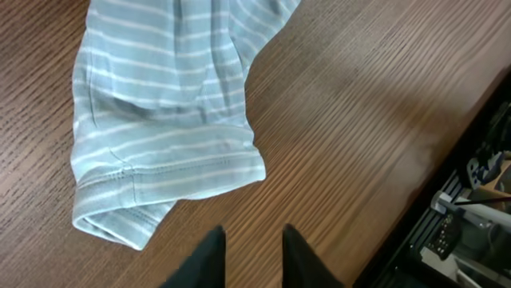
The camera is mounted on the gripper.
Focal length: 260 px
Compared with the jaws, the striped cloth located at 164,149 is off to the left.
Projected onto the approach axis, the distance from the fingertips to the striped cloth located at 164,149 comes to 63 mm.
